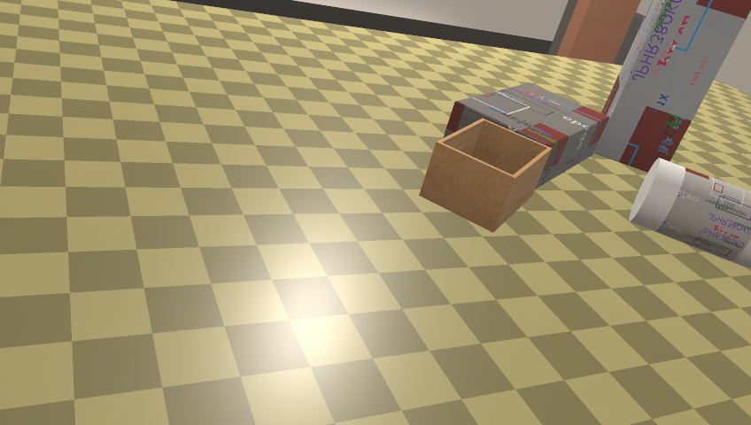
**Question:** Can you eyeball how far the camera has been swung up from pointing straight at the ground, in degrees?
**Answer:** 61°

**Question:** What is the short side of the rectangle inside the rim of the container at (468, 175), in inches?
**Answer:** 1.6 inches

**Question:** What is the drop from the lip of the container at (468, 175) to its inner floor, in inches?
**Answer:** 1.2 inches

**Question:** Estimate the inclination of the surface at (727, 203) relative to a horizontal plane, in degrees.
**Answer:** 44°

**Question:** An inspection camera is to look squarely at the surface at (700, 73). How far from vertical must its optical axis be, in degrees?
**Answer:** 90°

